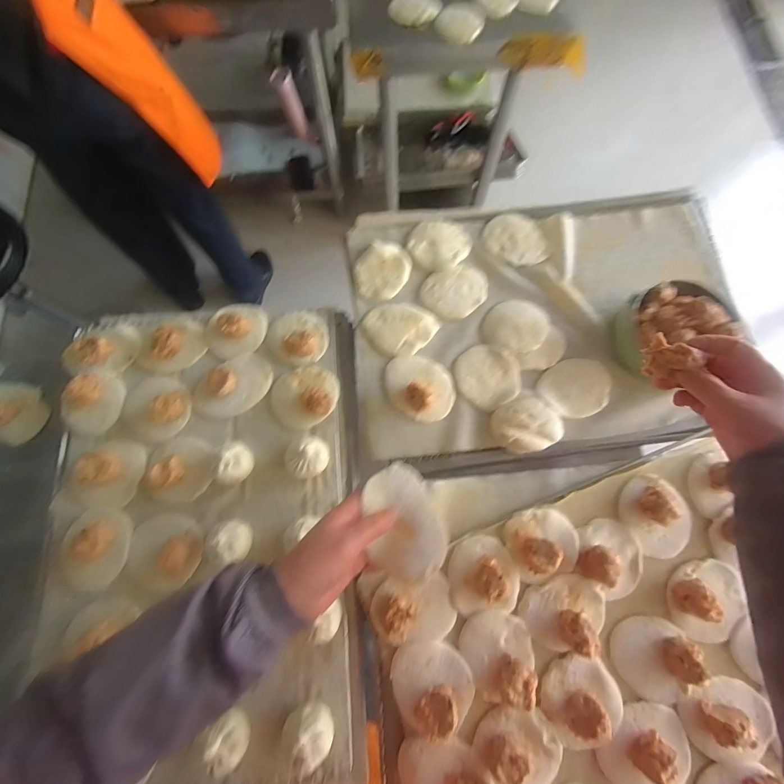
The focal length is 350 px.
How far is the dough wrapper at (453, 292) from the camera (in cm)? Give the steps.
Opposite edges: (418, 292), (488, 292)
Real size ≈ 10.8 cm
Size in the image = 488 - 418 = 70 px
Distance from the camera = focal length * real size / size in the image = 350 * 10.8 / 70 = 54.0 cm
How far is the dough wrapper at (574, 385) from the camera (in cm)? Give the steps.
Opposite edges: (535, 388), (611, 388)
Real size ≈ 11.2 cm
Size in the image = 611 - 535 = 76 px
Distance from the camera = focal length * real size / size in the image = 350 * 11.2 / 76 = 51.6 cm
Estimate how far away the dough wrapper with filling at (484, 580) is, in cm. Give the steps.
Opposite edges: (481, 533), (481, 611)
Real size ≈ 9.5 cm
Size in the image = 611 - 533 = 78 px
Distance from the camera = focal length * real size / size in the image = 350 * 9.5 / 78 = 42.6 cm
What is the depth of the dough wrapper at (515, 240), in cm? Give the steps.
Opposite edges: (481, 240), (546, 240)
Real size ≈ 10.6 cm
Size in the image = 546 - 481 = 65 px
Distance from the camera = focal length * real size / size in the image = 350 * 10.6 / 65 = 57.1 cm
